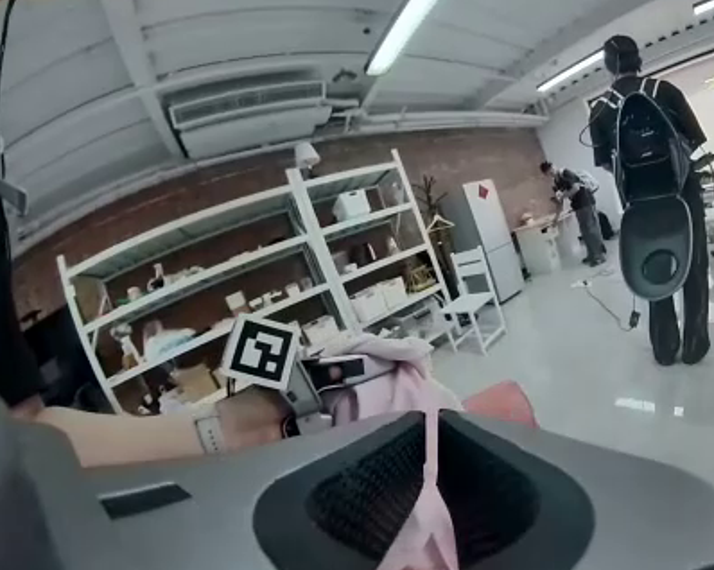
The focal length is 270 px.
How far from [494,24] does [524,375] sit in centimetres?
411.7

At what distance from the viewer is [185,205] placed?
3.026m

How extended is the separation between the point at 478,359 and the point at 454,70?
4.091 m

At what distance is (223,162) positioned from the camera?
3168 mm

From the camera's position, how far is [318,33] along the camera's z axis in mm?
2124

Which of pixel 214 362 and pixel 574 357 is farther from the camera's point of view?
pixel 214 362

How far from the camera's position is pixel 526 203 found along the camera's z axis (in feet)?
16.316

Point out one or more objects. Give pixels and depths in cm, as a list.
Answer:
- cloth (390, 389): 29.8 cm
- cushion (506, 405): 70.5 cm

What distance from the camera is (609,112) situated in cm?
78.7

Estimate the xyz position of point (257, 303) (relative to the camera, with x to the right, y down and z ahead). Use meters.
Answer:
(-0.984, 0.186, 2.732)

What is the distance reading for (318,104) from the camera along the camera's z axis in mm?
2831

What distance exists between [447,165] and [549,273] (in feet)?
8.984

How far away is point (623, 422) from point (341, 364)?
1.770 m

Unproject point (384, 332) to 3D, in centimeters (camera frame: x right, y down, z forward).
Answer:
(28.9, 51.5, 292.1)

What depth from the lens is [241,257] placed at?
2.577 meters

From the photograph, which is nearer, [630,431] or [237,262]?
[630,431]

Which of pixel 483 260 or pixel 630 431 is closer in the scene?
pixel 630 431

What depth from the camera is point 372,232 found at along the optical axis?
3560mm
